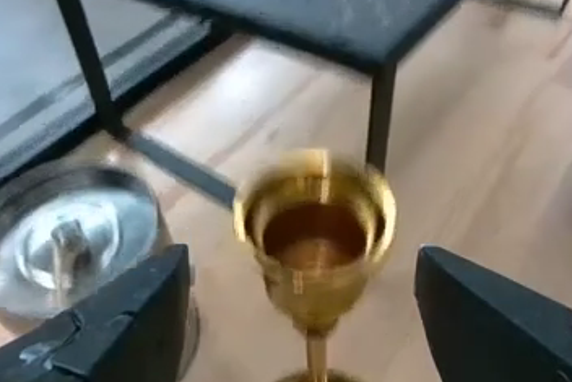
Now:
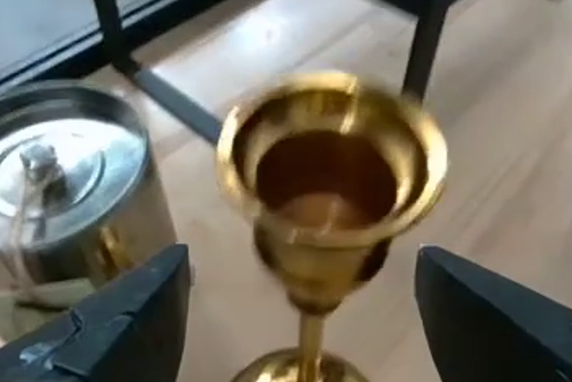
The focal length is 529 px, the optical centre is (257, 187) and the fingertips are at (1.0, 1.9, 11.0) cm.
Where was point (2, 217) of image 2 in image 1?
[40, 286]
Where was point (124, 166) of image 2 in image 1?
[140, 228]
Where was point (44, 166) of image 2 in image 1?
[73, 239]
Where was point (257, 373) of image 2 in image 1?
out of view
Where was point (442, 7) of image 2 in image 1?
[393, 66]
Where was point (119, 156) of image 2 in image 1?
[134, 220]
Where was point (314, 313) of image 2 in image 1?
[317, 335]
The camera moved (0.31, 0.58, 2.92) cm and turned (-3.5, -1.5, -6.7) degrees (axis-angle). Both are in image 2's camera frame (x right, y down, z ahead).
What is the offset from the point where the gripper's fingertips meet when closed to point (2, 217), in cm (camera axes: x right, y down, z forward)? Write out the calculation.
In image 1: (40, 286)
Lens distortion: small
Corrected for the turn = (40, 286) rotated by (3.5, 1.5, 6.7) degrees = (50, 228)
Parallax in x = 50 - 2 = 48 px
Pixels from centre = 50 - 257 = -207 px
Depth = (focal length × move right - pixels from centre × move ahead) / parallax = (529 × 0.31 - (-207) × 2.92) / 48 = (163.99 - (-604.44)) / 48 = 768.43 / 48 = 16.0 cm
Right of the camera = (x - centre x) × depth / focal length = (2 - 257) × 16.0 / 529 = -7.7 cm
Down from the camera = (y - centre y) × depth / focal length = (217 - 187) × 16.0 / 529 = 0.9 cm
From the fingertips = (right, down, depth) - fingertips = (-7.7, 0.9, 16.0) - (1.0, 1.9, 11.0) = (-8.7, -1.0, 5.0) cm
Between the fingers? no
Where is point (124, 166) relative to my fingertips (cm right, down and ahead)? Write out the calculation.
In image 1: (140, 228)
Lens distortion: small
Corrected for the turn = (140, 228) rotated by (3.5, 1.5, 6.7) degrees = (153, 183)
Parallax in x = 153 - 124 = 29 px
Pixels from centre = 153 - 257 = -104 px
Depth = (focal length × move right - pixels from centre × move ahead) / parallax = (529 × 0.31 - (-104) × 2.92) / 29 = (163.99 - (-303.68)) / 29 = 467.67 / 29 = 16.1 cm
Right of the camera = (x - centre x) × depth / focal length = (124 - 257) × 16.1 / 529 = -4.0 cm
Down from the camera = (y - centre y) × depth / focal length = (166 - 187) × 16.1 / 529 = -0.6 cm
From the fingertips = (right, down, depth) - fingertips = (-4.0, -0.6, 16.1) - (1.0, 1.9, 11.0) = (-5.0, -2.5, 5.1) cm
Between the fingers? no
